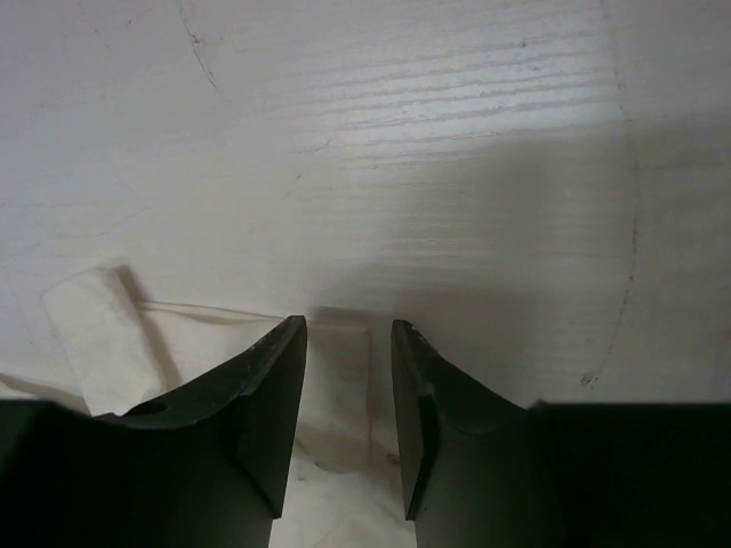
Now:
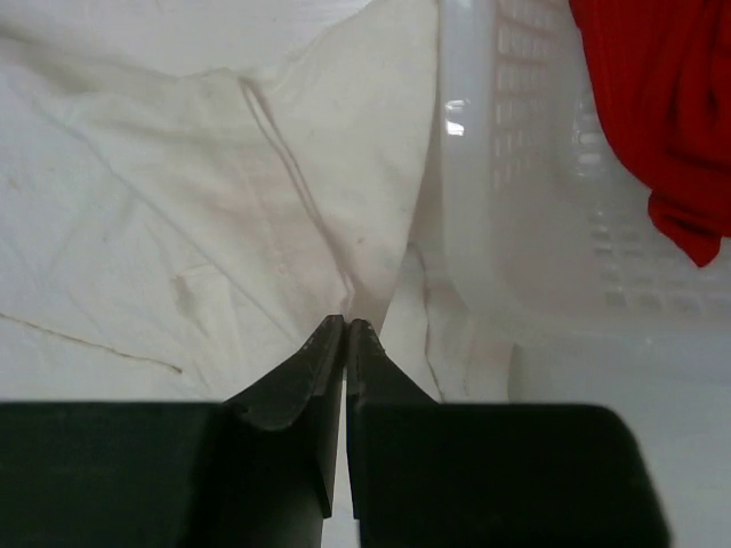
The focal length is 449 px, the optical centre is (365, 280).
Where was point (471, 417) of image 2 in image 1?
on the gripper
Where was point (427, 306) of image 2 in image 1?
out of view
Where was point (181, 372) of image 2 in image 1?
out of view
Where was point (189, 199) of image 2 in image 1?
out of view
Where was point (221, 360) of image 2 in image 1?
out of view
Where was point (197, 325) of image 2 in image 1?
out of view
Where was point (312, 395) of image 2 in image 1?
on the gripper
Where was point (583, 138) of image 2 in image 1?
out of view
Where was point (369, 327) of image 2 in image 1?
on the gripper
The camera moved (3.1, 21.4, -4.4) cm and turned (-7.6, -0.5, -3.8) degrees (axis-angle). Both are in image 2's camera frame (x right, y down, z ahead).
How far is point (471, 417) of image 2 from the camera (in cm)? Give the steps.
Match in image 1: it moves with the camera, so can't triangulate
Depth by eye ≈ 3.3 cm
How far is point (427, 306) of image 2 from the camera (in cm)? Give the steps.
Match in image 1: out of view, so can't triangulate
Depth by eye ≈ 26.6 cm
